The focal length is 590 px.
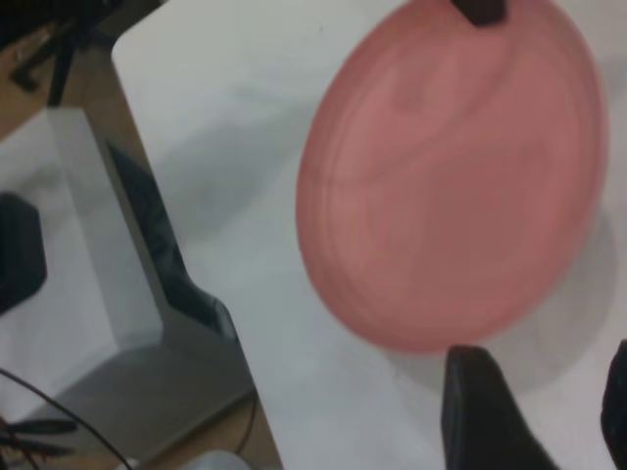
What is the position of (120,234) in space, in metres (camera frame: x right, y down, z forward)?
(-0.362, -0.011, 1.150)

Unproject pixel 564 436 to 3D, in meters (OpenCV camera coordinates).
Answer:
(0.157, 0.120, 0.368)

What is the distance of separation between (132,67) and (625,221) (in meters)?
0.581

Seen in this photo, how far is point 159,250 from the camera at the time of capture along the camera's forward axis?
1282 millimetres

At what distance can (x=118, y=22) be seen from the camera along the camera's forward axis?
1891 mm

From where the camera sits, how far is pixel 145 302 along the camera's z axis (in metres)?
1.086

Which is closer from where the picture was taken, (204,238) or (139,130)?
(204,238)

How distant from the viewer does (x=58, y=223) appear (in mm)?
1132

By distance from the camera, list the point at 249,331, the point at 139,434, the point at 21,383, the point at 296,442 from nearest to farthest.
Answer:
1. the point at 296,442
2. the point at 249,331
3. the point at 21,383
4. the point at 139,434

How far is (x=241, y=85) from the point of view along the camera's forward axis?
641 millimetres

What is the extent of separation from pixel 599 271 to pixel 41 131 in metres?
1.173

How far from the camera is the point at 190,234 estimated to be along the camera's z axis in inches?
22.59

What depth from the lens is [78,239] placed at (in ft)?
3.591

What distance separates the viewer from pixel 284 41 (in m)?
0.644

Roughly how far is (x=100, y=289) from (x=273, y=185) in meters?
0.586

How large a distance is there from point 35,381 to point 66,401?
0.259 feet

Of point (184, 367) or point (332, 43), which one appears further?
point (184, 367)

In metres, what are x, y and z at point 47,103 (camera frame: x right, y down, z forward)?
(-0.844, -0.444, 1.948)

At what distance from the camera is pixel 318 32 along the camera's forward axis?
2.060 ft

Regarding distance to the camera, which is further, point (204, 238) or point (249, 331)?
point (204, 238)

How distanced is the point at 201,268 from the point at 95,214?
2.196 feet

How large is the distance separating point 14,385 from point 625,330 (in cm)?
100.8

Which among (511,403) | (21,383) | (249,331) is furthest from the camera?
(21,383)
